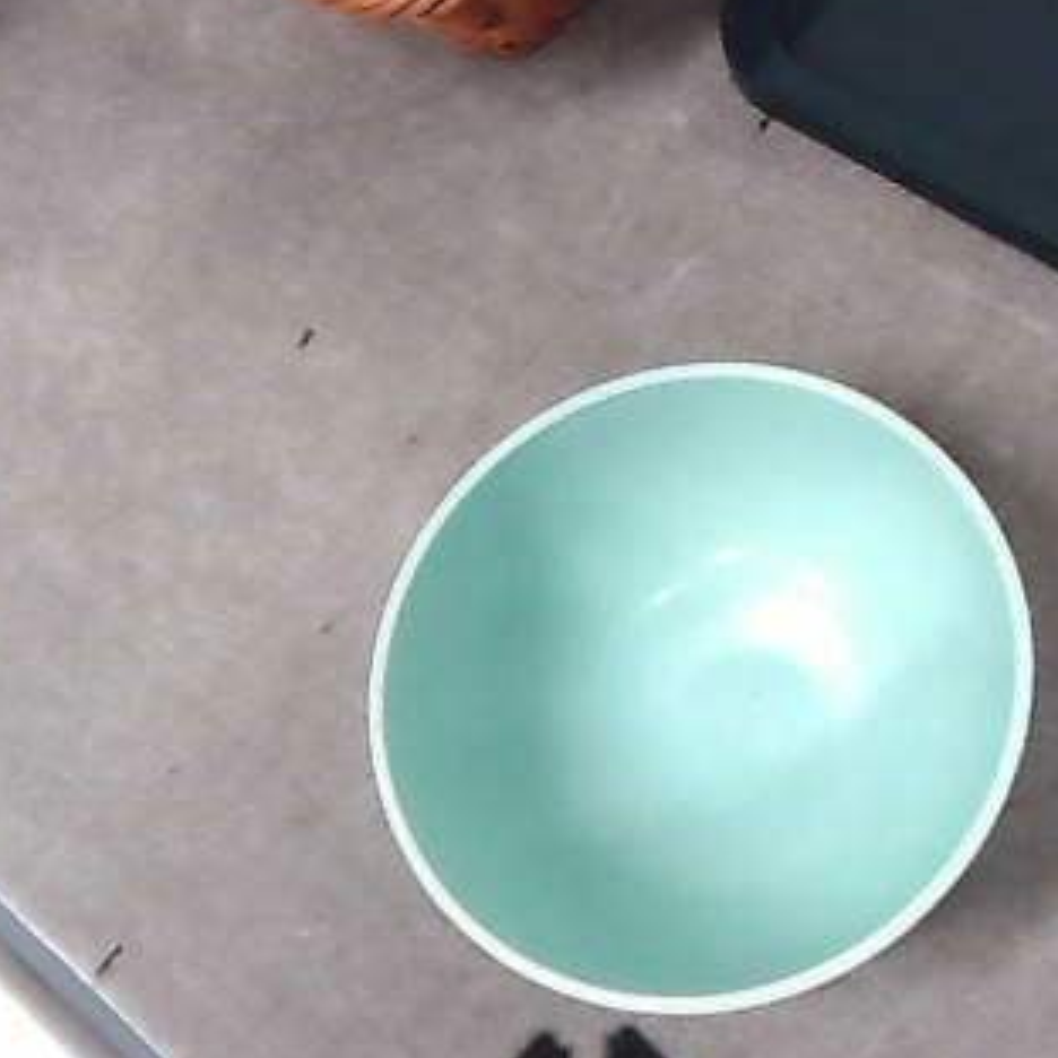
The mint-green bowl @ [707, 652] narrower than 20 centimeters?
Yes
Which horizontal direction should the mint-green bowl @ [707, 652] be moved so that it is in the centre of the image, not off to one side?
left
